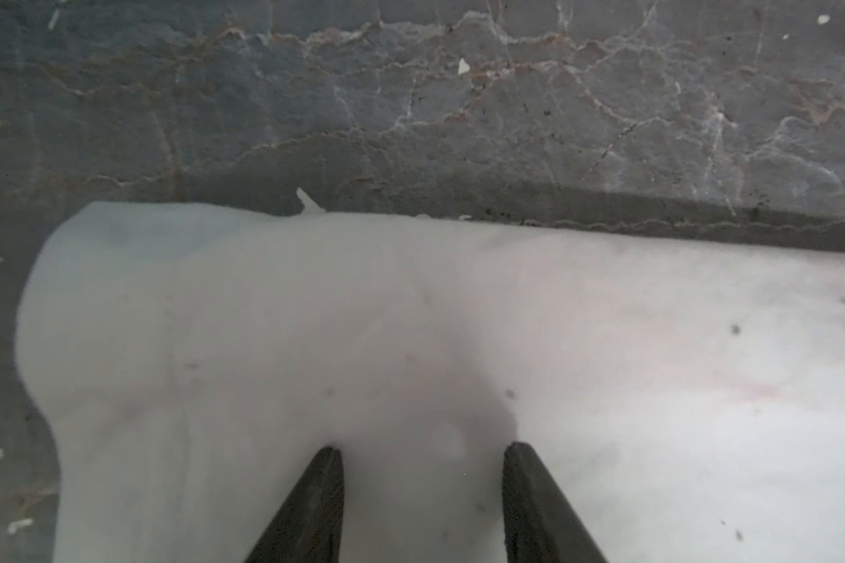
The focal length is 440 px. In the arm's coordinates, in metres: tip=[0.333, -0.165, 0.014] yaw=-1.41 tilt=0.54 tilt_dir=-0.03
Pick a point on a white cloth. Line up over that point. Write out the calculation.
White cloth: at (783, 418)
Going straight down, the gripper lands at: (417, 485)
Gap right in the picture ≈ 0.086 m
Gap up in the picture ≈ 0.010 m
Picture right, in the arm's axes = (cos(yaw), sin(yaw)) = (cos(-1.41), sin(-1.41)) = (0.160, -0.987)
Picture up, in the arm's axes = (-sin(yaw), cos(yaw)) = (0.987, 0.160)
Move = gap right × picture right + gap up × picture up = 0.086 × (0.160, -0.987) + 0.010 × (0.987, 0.160) = (0.024, -0.083) m
New position = tip + move = (0.333, -0.165) + (0.024, -0.083) = (0.357, -0.248) m
Distance to move = √(0.024² + (-0.083)²) = 0.086 m
Lined up before moving (within 0.02 m)? 0.086 ≥ 0.02, so no
